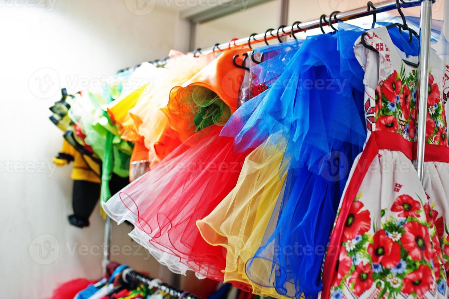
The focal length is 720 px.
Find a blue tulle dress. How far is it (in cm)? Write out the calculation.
Pixel: (308, 153)
Edges: (283, 294), (341, 23)
Size in pixels = sqrt((341 - 283)^2 + (294 - 23)^2) = 277 px
Actual size ≈ 71.9 cm
Depth = focal length * actual size / size in pixels = 720 * 71.9 / 277 = 186.9 cm
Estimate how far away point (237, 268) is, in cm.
188.0
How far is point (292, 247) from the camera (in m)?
1.83
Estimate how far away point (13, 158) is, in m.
2.94
